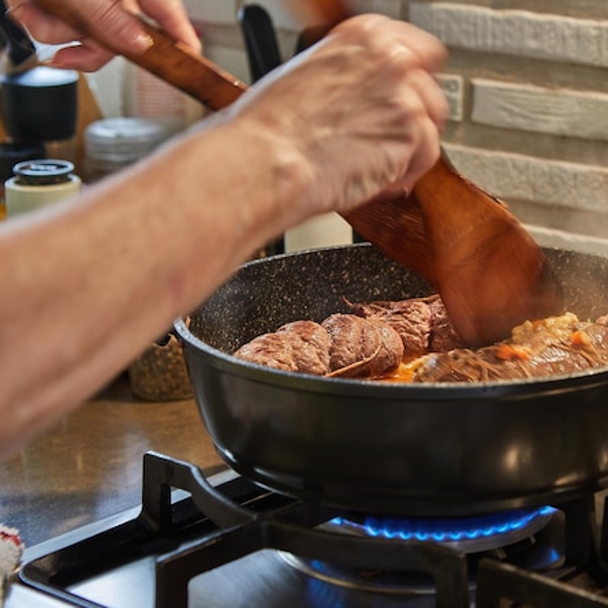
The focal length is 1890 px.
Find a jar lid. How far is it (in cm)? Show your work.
Pixel: (123, 138)
Edges: (84, 141), (167, 134)
Apparent size = √((167 - 84)² + (141 - 134)²) = 83 px
Real size ≈ 7.7 cm
Distance from the camera = focal length · real size / apparent size = 1890 · 7.7 / 83 = 175.3 cm
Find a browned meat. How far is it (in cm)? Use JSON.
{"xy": [547, 350], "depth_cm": 111.3}
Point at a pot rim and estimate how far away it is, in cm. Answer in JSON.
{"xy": [452, 387], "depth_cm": 96.3}
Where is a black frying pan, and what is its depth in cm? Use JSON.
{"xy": [433, 417], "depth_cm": 97.6}
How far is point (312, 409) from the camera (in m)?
0.989
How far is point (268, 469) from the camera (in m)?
1.029
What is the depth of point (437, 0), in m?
1.651
